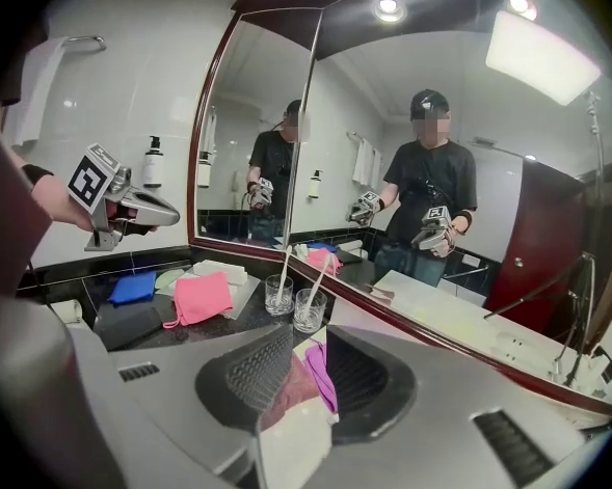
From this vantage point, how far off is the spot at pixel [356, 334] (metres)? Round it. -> about 0.09 metres
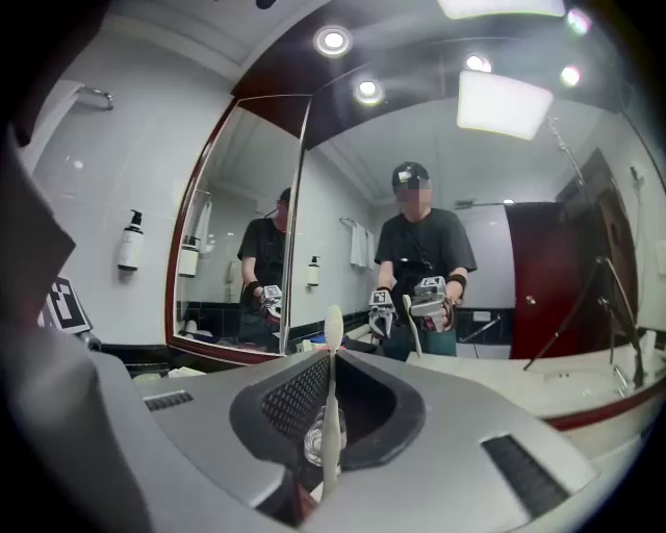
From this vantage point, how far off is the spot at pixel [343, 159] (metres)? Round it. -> about 1.18 metres
